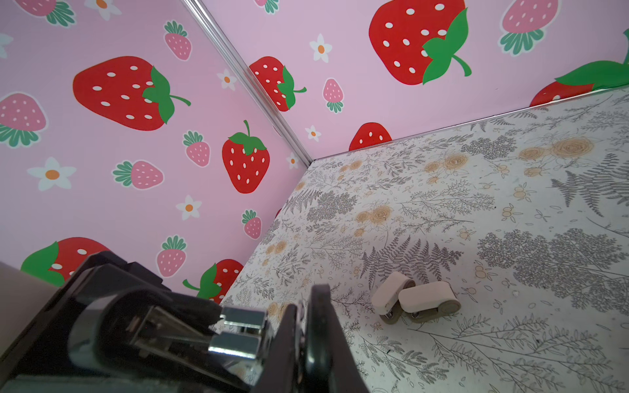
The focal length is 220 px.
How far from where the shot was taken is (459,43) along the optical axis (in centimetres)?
42.5

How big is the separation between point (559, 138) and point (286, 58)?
2.001 ft

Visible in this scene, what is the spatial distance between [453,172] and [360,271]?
24.7 cm

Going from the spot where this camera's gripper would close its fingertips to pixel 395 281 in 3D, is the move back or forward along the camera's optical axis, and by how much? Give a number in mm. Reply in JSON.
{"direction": "forward", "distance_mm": 212}

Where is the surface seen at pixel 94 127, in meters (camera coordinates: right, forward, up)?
(-0.482, 0.489, 0.133)

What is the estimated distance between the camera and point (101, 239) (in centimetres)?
48.5

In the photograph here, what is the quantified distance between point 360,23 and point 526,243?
486 millimetres

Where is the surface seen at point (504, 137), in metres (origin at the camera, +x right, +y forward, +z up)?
(0.353, 0.401, 0.092)

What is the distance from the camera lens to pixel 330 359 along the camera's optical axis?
64mm

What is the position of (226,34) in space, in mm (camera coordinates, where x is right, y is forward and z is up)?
(-258, 676, 451)

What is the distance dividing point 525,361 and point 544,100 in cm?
44.3

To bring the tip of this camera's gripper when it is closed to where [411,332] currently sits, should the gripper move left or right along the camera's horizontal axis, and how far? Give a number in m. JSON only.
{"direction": "right", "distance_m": 0.131}

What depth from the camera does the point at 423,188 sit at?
436 mm

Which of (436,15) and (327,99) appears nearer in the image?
(436,15)

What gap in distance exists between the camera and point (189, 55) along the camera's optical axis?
0.63m

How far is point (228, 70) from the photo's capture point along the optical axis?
0.71 m

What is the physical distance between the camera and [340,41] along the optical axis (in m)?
0.53

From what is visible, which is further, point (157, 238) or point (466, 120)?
point (157, 238)

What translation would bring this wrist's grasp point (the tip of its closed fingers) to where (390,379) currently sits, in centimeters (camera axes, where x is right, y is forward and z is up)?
(9.7, 17.1, -16.2)

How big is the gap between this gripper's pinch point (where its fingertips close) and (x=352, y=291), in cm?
31.1

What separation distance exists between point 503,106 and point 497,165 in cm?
17.2

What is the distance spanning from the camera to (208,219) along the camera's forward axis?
639 mm

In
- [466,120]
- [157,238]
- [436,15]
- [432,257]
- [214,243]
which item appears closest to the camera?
[432,257]

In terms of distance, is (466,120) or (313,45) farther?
(313,45)

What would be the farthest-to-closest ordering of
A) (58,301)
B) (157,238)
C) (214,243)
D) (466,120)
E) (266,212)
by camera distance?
(266,212)
(214,243)
(157,238)
(466,120)
(58,301)

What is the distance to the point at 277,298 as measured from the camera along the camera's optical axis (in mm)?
470

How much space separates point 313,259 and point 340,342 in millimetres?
425
